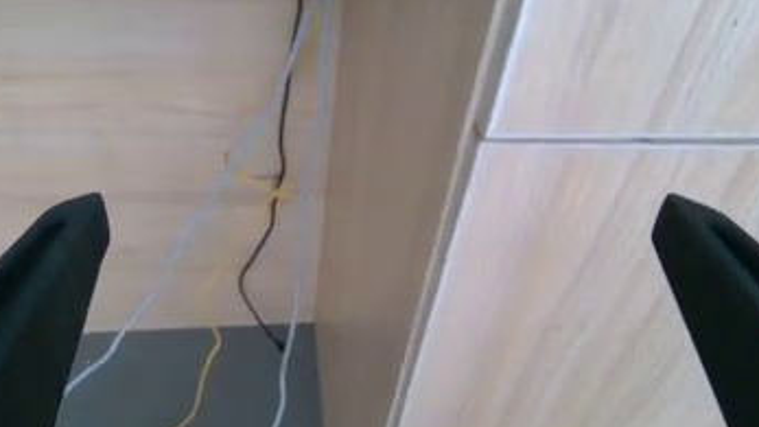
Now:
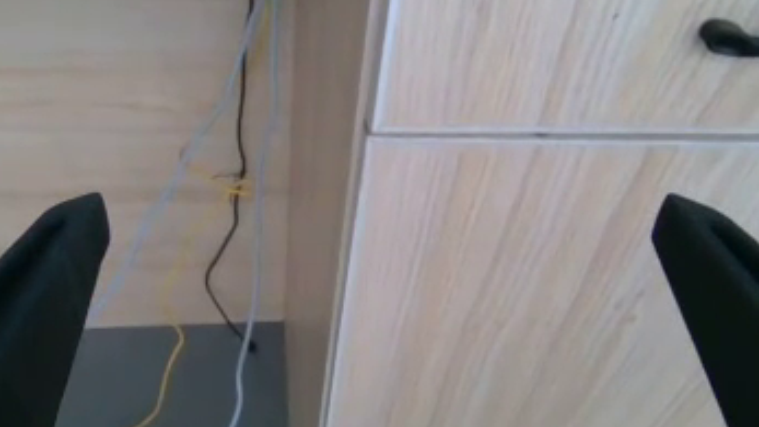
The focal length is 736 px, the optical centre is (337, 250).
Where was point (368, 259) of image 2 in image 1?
[464, 261]
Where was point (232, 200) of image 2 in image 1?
[272, 202]
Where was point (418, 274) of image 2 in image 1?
[510, 276]
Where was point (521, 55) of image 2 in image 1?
[640, 62]
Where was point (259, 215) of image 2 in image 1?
[295, 218]
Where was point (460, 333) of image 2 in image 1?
[542, 334]
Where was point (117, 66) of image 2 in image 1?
[161, 70]
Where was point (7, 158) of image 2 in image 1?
[48, 162]
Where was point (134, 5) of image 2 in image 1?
[182, 10]
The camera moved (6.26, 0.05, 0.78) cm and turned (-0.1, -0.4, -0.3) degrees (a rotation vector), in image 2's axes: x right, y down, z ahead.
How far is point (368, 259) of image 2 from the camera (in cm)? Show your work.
Same point in image 1: (464, 261)
Lens distortion: small
Without the rotation = (464, 261) rotated by (0.1, 0.4, 0.3) degrees = (469, 260)
Disparity in x = 469 - 368 = 101 px
Pixels from centre = 469 - 337 = 132 px
Depth = (focal length · move right - pixels from centre · move ahead) / disparity = (736 · 6.26 - 132 · 0.78) / 101 = (4607.36 - 102.96) / 101 = 4504.4 / 101 = 44.6 cm
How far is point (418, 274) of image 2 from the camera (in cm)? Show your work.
Same point in image 1: (510, 276)
Lens distortion: small
Without the rotation = (510, 276) rotated by (0.1, 0.4, 0.3) degrees = (515, 276)
Disparity in x = 515 - 418 = 97 px
Pixels from centre = 515 - 337 = 178 px
Depth = (focal length · move right - pixels from centre · move ahead) / disparity = (736 · 6.26 - 178 · 0.78) / 97 = (4607.36 - 138.84) / 97 = 4468.52 / 97 = 46.1 cm
